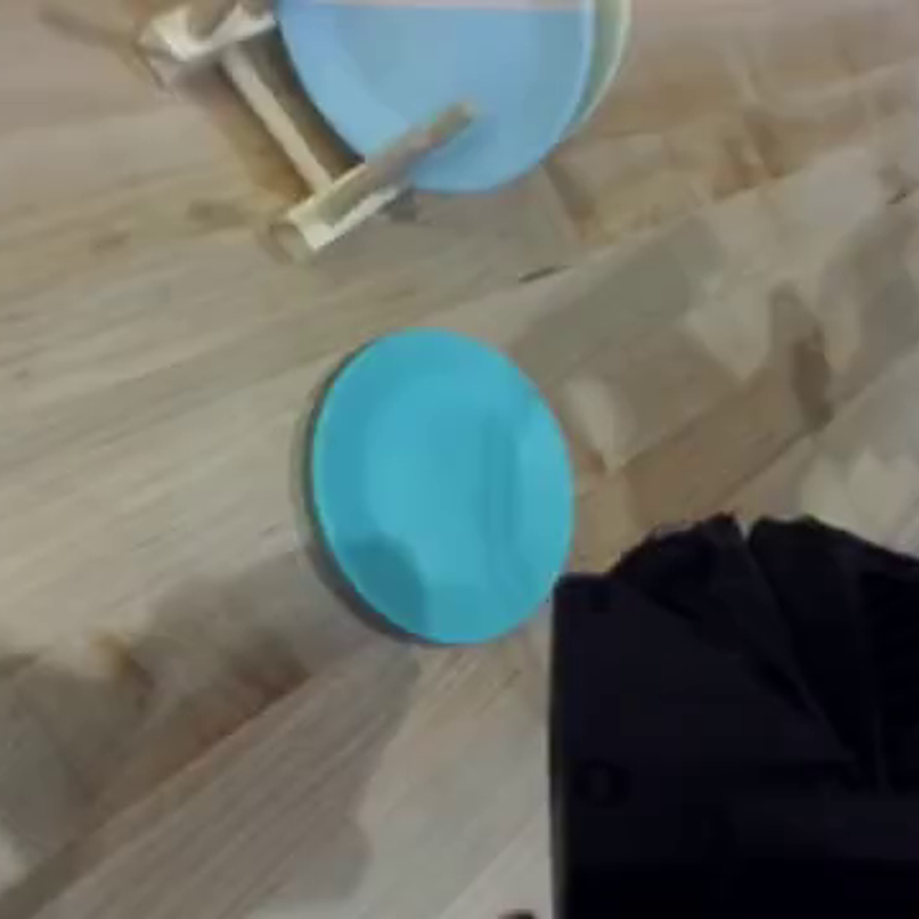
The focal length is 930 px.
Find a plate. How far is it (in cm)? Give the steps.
Pixel: (440, 468)
Edges: (441, 333), (441, 642)
Span in pixels = 642 - 333 = 309 px
True span ≈ 11.3 cm
Depth = focal length * true span / span in pixels = 930 * 11.3 / 309 = 34.0 cm
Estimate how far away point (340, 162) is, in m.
0.33
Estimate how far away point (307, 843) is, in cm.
28.0
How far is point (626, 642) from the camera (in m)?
0.15
